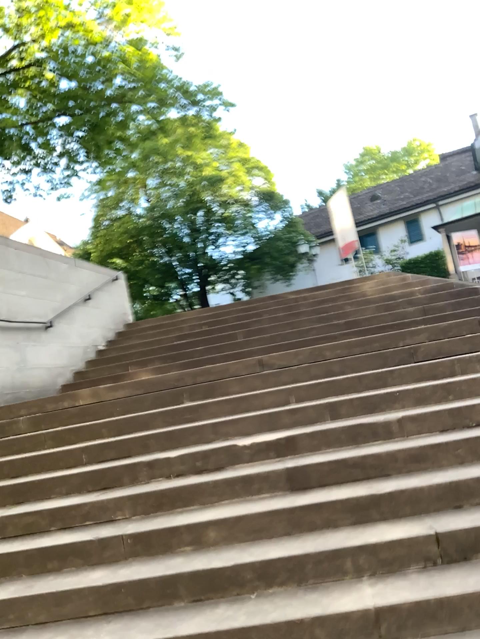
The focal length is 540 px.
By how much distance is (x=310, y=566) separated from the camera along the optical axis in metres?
2.54

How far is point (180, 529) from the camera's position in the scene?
9.89ft

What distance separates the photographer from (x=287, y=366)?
478cm

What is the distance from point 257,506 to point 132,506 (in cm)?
79

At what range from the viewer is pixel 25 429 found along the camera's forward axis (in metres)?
4.55

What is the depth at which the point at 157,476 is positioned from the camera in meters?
3.56

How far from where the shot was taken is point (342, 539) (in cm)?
265

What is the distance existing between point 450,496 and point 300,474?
2.87 ft

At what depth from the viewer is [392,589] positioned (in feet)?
7.59

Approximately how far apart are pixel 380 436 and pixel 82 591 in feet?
6.50

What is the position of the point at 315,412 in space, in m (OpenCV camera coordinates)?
(0.57, 0.74, 3.98)

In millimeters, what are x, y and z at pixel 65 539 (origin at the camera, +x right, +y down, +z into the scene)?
(-990, 1293, 3049)

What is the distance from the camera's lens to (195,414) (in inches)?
169

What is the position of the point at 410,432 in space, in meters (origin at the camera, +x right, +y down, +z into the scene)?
(1.11, 0.78, 3.47)

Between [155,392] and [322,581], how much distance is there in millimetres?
2703

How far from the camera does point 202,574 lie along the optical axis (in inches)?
104
